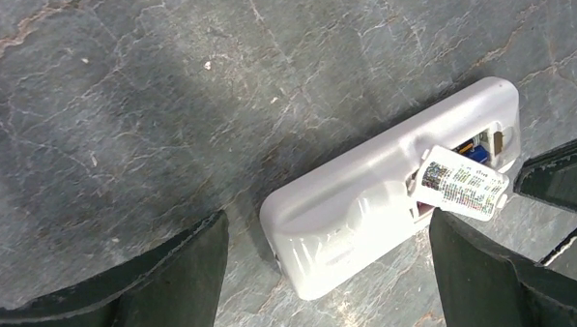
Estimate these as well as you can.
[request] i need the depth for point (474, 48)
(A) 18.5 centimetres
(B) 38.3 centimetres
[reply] (A) 18.5 centimetres
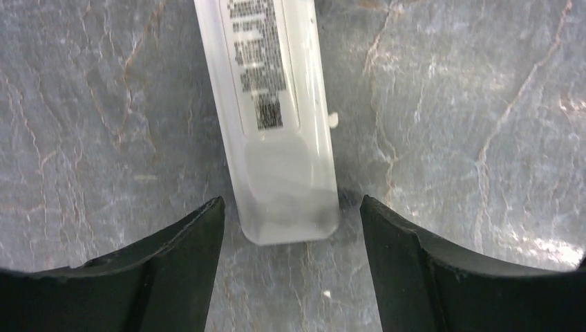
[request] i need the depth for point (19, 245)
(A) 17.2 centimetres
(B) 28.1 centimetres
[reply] (A) 17.2 centimetres
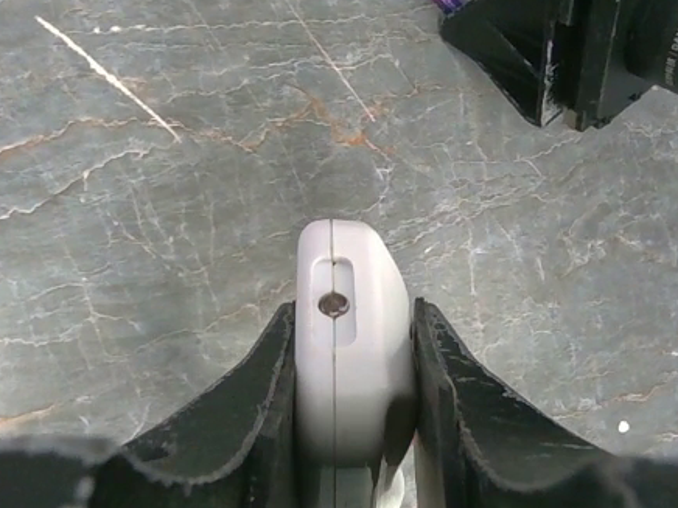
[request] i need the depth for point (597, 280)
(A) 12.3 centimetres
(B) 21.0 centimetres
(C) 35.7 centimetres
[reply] (C) 35.7 centimetres
